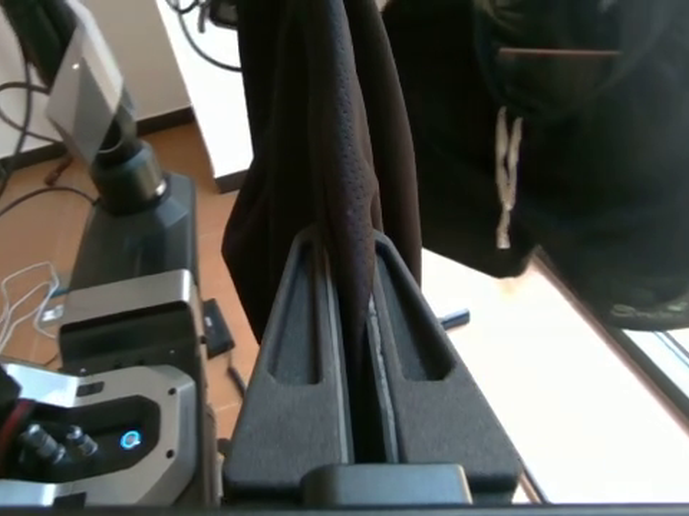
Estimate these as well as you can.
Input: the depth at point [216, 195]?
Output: Depth: 2.06 m.
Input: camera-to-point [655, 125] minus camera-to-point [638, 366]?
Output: About -0.80 m.
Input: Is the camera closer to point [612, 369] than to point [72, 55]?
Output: no
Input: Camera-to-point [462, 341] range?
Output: Estimated at 1.41 m.
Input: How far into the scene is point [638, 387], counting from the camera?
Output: Maybe 1.24 m.
